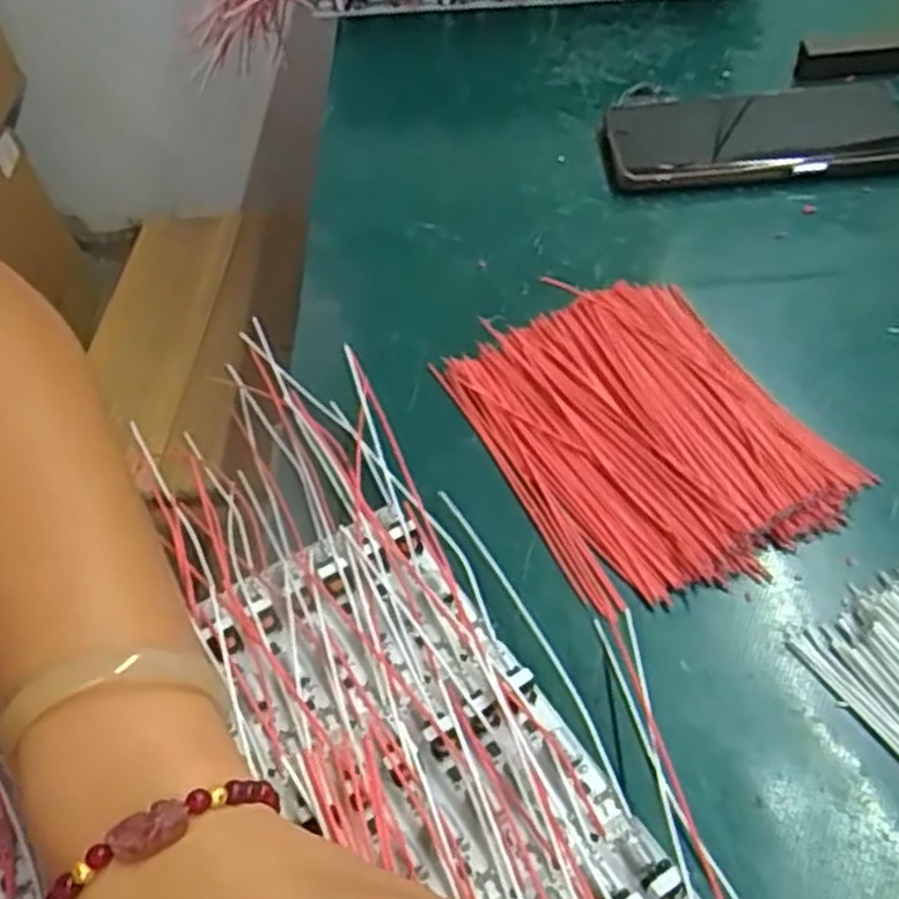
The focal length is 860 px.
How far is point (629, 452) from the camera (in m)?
0.350
